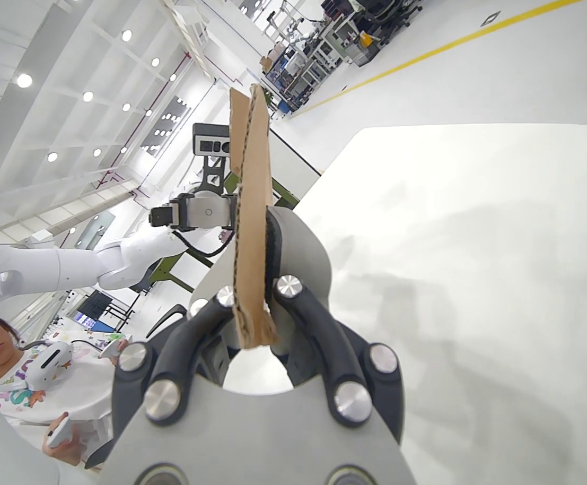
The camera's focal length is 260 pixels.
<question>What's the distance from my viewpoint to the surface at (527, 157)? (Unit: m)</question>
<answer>0.250 m.</answer>
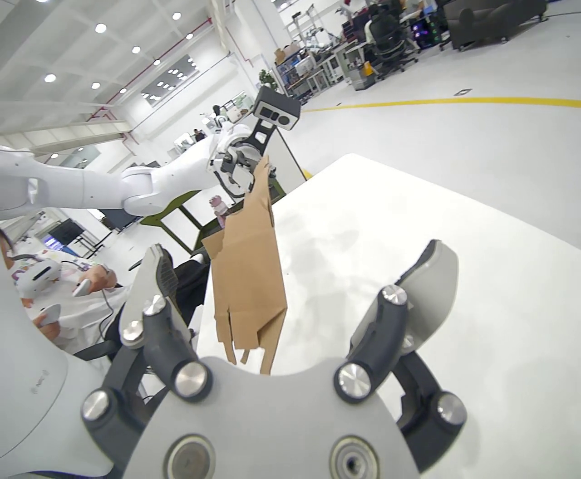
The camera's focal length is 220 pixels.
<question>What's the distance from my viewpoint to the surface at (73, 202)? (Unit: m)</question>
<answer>0.441 m.</answer>
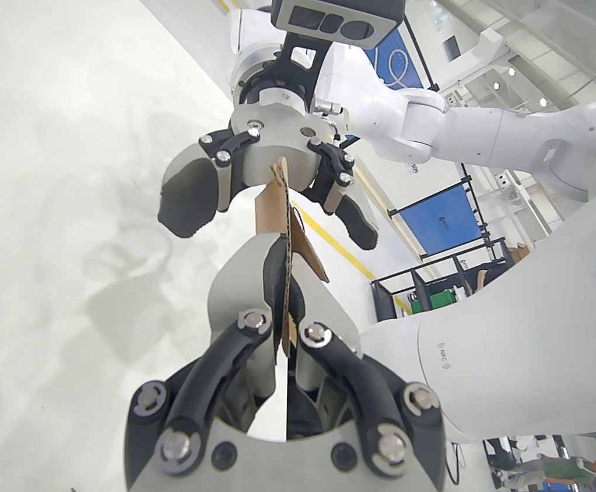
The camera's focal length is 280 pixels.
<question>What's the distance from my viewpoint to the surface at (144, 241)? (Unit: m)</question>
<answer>0.302 m.</answer>
